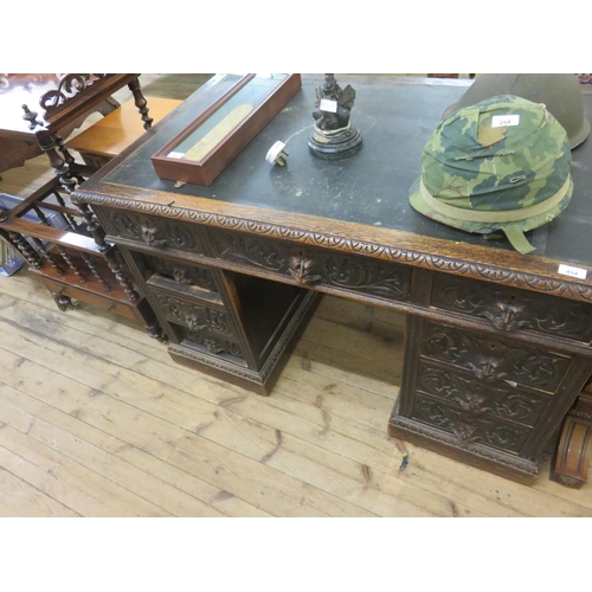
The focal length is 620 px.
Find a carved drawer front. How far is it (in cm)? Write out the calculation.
Position in the image: (314, 264)
Endpoints: (212, 240), (409, 285)
Size in the image = sqrt((409 - 212)^2 + (285 - 240)^2) = 202 px
True size ≈ 44.9 cm
Depth = focal length * true size / size in the image = 620 * 44.9 / 202 = 137.8 cm
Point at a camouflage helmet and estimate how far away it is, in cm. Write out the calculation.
Position in the image: (496, 169)
Endpoints: (410, 194), (568, 149)
Size in the image = sqrt((568 - 410)^2 + (194 - 149)^2) = 164 px
True size ≈ 30.7 cm
Depth = focal length * true size / size in the image = 620 * 30.7 / 164 = 116.1 cm
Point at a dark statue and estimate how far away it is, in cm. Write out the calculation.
Position in the image: (334, 122)
Endpoints: (333, 75), (334, 159)
Size in the image = sqrt((334 - 333)^2 + (159 - 75)^2) = 84 px
True size ≈ 19.5 cm
Depth = focal length * true size / size in the image = 620 * 19.5 / 84 = 143.9 cm
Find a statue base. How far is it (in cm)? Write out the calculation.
Position in the image: (335, 145)
Endpoints: (309, 147), (361, 141)
Size in the image = sqrt((361 - 309)^2 + (147 - 141)^2) = 52 px
True size ≈ 12.2 cm
Depth = focal length * true size / size in the image = 620 * 12.2 / 52 = 145.5 cm
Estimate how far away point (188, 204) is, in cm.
140.8
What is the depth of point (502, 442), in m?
1.597
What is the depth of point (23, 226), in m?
1.991
